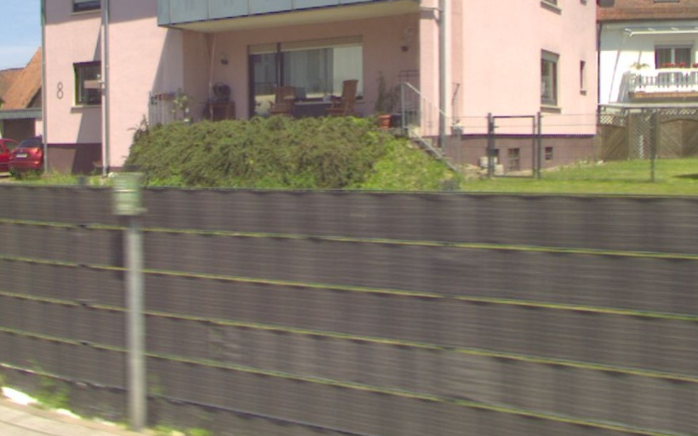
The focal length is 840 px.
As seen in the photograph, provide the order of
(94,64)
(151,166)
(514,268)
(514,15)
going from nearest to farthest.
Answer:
(514,268), (151,166), (514,15), (94,64)

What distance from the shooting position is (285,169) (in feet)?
54.5

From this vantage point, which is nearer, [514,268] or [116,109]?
[514,268]

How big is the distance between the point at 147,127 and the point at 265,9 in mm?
5339

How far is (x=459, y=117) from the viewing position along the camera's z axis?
62.3ft

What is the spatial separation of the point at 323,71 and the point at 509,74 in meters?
4.76

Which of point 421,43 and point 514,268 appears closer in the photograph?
point 514,268

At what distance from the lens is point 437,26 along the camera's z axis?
17.7 m

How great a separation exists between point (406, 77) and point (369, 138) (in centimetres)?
316

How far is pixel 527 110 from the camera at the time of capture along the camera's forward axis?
2292 cm

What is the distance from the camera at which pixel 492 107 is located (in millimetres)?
20592

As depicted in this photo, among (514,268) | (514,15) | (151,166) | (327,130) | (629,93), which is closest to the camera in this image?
(514,268)

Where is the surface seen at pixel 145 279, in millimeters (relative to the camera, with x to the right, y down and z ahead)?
(-992, 287, 4027)

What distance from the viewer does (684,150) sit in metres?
33.0

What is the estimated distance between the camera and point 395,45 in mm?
19599

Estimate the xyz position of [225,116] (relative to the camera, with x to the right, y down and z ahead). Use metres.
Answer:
(-3.34, -2.61, 22.14)

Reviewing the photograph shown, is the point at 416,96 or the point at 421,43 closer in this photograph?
the point at 421,43

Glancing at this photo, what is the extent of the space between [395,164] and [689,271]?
13679 mm

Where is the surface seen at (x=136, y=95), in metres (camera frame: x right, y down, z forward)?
(-5.81, -3.22, 22.28)

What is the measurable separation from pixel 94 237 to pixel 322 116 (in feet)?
52.3

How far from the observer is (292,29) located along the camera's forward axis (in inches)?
824

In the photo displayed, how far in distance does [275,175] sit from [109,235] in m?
12.5

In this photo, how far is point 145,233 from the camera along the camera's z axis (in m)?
4.05
